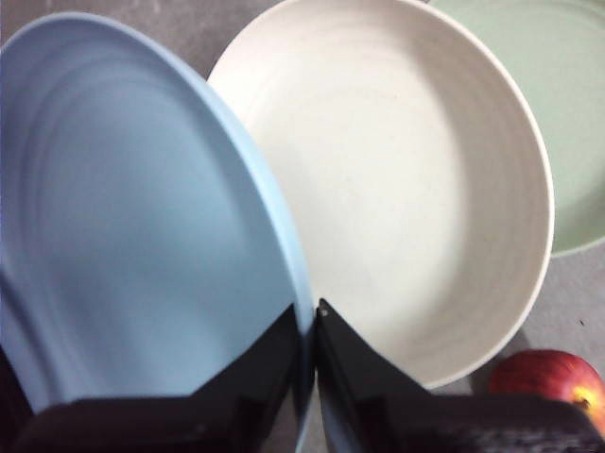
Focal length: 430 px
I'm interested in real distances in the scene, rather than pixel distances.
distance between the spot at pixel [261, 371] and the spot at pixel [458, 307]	14.5 cm
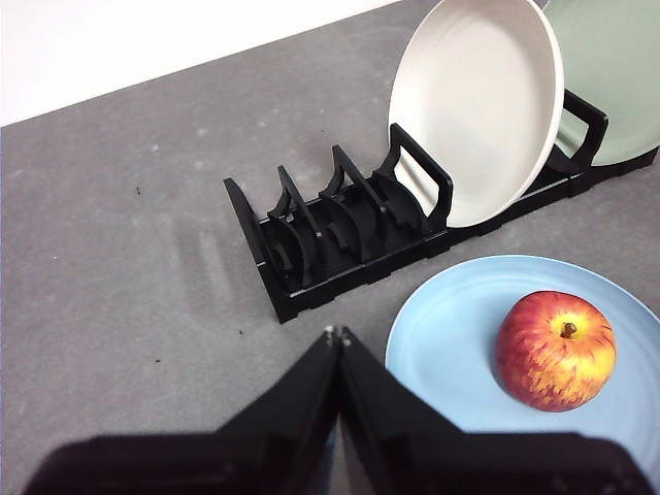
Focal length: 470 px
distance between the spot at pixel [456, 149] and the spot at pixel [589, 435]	25.6 cm
